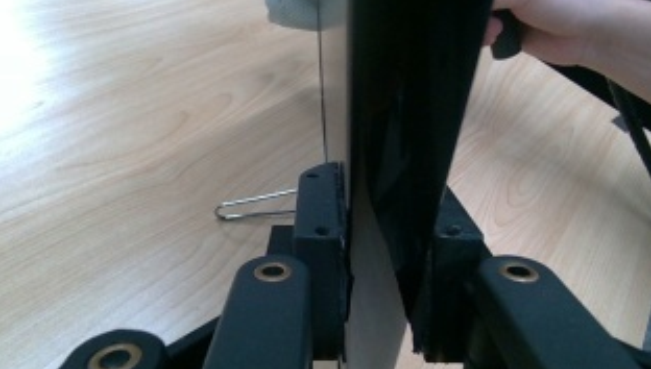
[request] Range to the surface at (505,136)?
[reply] I'd estimate 43.6 cm.
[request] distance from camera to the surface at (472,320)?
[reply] Roughly 8.0 cm from the viewpoint.
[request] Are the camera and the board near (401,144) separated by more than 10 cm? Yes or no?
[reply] no
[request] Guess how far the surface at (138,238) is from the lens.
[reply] Maybe 26.1 cm.
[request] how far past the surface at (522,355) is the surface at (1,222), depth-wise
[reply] The gap is 18.4 cm.
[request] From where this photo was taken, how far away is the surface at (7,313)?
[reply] The depth is 21.5 cm.
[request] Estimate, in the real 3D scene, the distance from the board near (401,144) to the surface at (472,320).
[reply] I'd say 3.5 cm.
